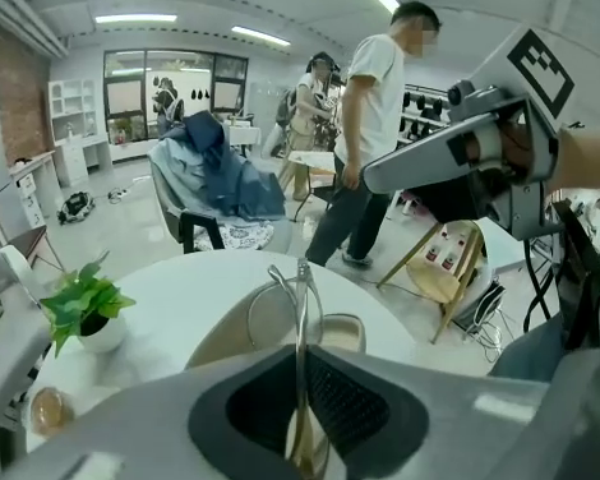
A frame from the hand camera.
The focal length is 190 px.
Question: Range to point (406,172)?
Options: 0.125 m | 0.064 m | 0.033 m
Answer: 0.125 m

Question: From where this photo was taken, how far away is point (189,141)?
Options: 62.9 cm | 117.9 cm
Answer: 62.9 cm

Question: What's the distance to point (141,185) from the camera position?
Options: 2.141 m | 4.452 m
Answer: 2.141 m

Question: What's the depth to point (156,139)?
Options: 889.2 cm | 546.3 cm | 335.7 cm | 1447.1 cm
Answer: 335.7 cm

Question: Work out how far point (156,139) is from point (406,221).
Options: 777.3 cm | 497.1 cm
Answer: 497.1 cm

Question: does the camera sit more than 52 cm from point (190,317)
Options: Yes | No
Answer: No

